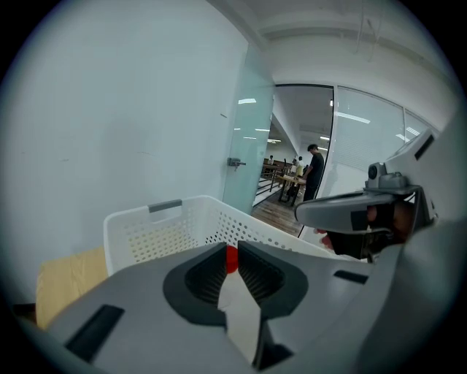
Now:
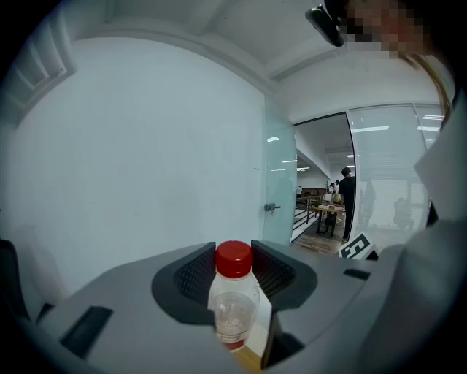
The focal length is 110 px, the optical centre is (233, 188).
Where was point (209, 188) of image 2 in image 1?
[157, 126]
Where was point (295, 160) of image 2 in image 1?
[269, 121]
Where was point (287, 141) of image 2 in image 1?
[265, 100]
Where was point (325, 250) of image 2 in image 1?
[285, 218]
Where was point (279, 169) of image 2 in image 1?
[250, 125]
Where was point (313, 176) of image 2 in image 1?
[283, 149]
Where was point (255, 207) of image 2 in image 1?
[216, 160]
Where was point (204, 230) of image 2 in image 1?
[149, 181]
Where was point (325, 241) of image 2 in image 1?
[285, 209]
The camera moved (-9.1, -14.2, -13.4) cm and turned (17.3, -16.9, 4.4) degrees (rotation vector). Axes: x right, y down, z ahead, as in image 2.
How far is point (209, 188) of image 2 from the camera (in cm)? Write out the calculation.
In image 1: (157, 126)
Lens distortion: too large to triangulate
Depth ~ 82.2 cm
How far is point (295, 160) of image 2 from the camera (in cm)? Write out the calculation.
In image 1: (269, 121)
Lens distortion: too large to triangulate
Depth ~ 156.4 cm
